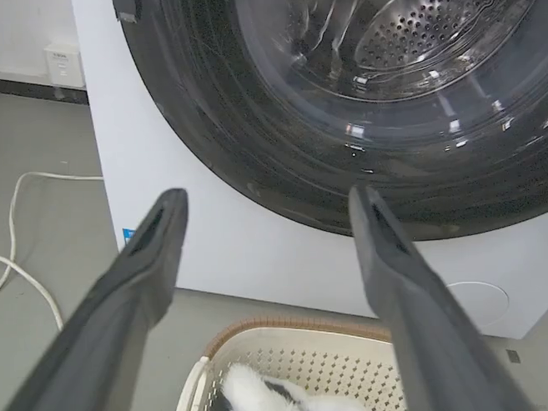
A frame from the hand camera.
Give the 3D distance separating the door near (199, 119) and the point at (24, 80). A rough figure will do.
Answer:
about 94 cm
Can you tell how far the door near (199, 119) is from the camera? A rough figure will do.
Answer:
about 39 cm
Does the camera see the point at (323, 401) at a greater distance than the point at (520, 10)? Return a boolean.
Answer:
true
The point at (503, 207) — depth? A rough figure will do.
Answer:
about 40 cm
Looking at this photo, is the point at (257, 360) farther from the camera than the point at (510, 303)? Return a boolean.
Answer:
false
